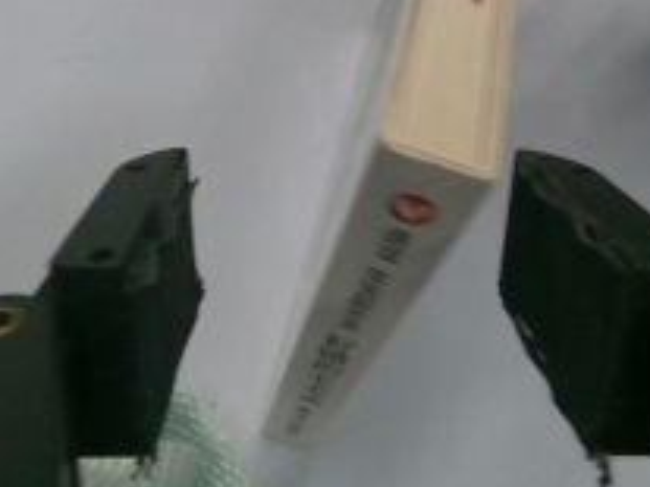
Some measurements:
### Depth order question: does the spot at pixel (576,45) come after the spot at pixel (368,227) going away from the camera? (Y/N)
Y.

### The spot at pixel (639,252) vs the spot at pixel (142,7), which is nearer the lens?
The spot at pixel (639,252).

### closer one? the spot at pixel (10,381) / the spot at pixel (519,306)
The spot at pixel (10,381).

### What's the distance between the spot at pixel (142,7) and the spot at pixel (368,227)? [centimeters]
Approx. 21.6 centimeters.

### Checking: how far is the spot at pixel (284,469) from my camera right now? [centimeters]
Approx. 18.7 centimeters.

